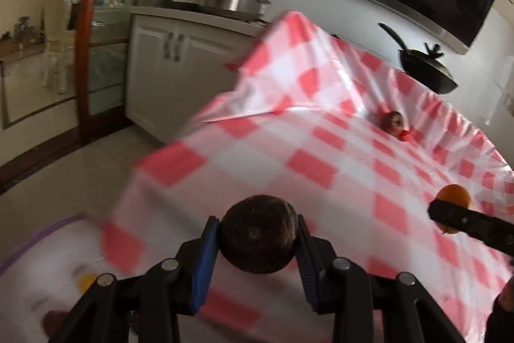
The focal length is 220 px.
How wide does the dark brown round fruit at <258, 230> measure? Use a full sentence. The true width of the dark brown round fruit at <258, 230> is 37 millimeters.
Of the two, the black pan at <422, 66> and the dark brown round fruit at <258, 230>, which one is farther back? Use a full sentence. Depth comparison of the black pan at <422, 66> and the dark brown round fruit at <258, 230>: the farther is the black pan.
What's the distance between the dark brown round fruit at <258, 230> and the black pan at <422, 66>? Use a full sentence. The distance separating the dark brown round fruit at <258, 230> and the black pan at <422, 66> is roughly 887 millimeters.
